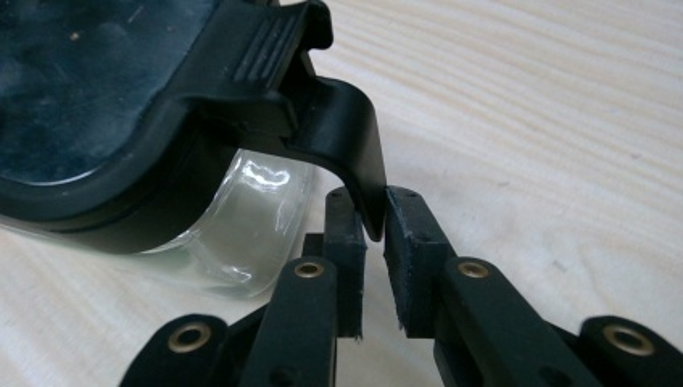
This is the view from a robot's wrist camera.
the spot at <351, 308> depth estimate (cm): 7.8
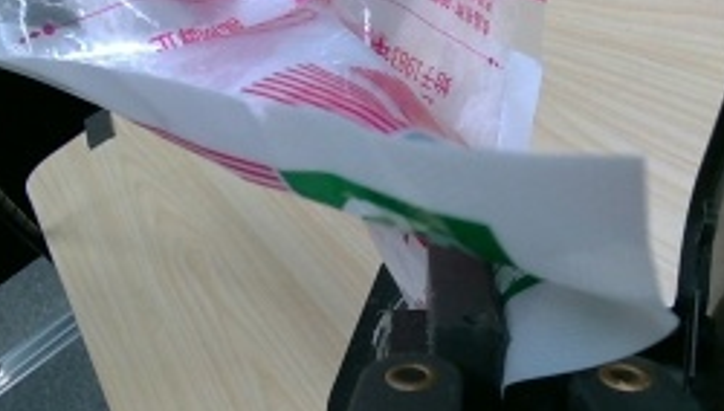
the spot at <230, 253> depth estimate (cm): 34.3
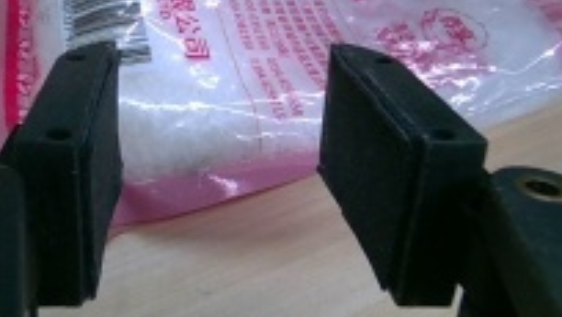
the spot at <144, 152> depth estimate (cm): 15.0
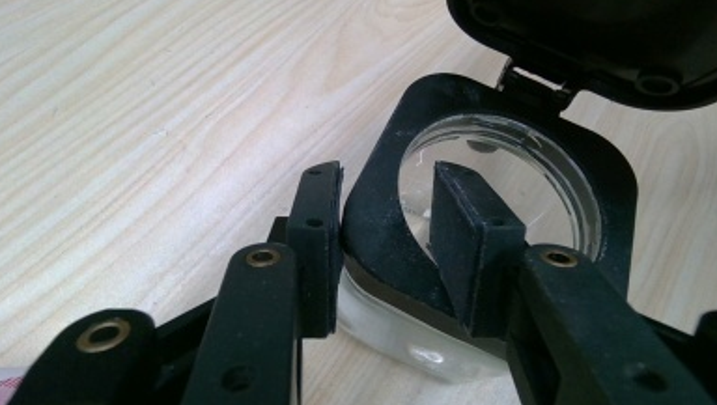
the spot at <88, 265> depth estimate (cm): 16.4
